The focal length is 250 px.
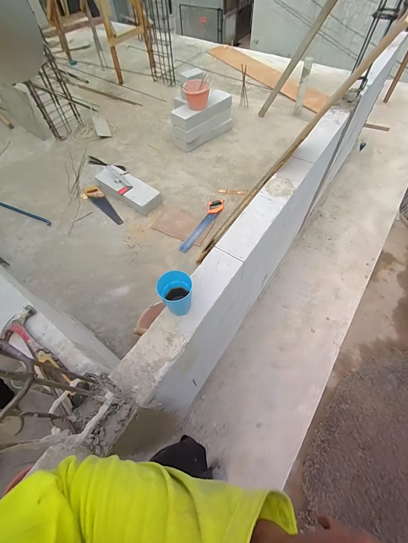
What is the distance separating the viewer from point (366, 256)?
5.606 ft

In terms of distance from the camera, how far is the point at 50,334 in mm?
602

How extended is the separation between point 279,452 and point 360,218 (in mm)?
1732

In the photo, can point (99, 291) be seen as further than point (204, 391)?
Yes

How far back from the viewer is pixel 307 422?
3.871 ft

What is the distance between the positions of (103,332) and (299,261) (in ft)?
4.438

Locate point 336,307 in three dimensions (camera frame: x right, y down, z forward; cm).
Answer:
(81.3, 22.3, 152.0)

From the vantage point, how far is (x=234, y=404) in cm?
124.8

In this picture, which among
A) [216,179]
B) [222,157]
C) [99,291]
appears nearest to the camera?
[99,291]

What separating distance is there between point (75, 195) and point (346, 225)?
2.331 m

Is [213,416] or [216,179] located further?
[216,179]

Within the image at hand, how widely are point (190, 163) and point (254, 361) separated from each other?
1919 millimetres

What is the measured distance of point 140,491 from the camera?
20.7 cm

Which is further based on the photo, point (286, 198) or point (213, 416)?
point (213, 416)

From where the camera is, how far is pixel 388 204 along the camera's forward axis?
2.016 meters

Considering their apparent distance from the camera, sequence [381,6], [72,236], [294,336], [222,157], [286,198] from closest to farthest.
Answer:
1. [286,198]
2. [381,6]
3. [294,336]
4. [72,236]
5. [222,157]

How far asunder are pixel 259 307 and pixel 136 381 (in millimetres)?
1069

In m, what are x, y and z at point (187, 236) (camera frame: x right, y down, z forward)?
(-0.125, -0.259, 1.849)

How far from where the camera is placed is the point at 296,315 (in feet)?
4.844

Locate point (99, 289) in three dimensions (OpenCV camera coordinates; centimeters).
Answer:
(-70.9, 12.2, 167.6)

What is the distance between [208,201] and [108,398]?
183.1 centimetres

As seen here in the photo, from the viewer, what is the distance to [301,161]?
0.924 m

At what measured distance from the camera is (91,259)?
1.822 m
